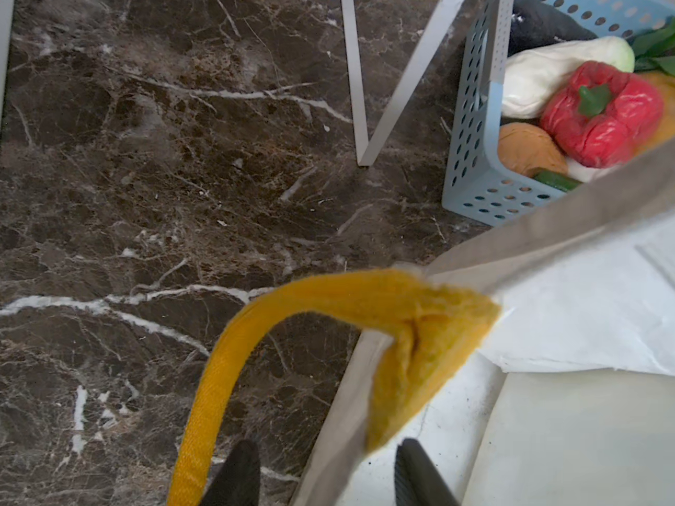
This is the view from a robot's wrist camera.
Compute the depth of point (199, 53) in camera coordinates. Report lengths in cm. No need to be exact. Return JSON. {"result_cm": 30}
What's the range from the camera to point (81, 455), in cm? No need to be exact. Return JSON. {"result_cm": 22}
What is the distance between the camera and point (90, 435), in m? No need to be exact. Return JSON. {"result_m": 0.22}
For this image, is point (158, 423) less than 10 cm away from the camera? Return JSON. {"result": false}
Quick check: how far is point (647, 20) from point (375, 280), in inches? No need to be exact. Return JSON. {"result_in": 17}
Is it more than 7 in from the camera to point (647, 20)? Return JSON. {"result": true}
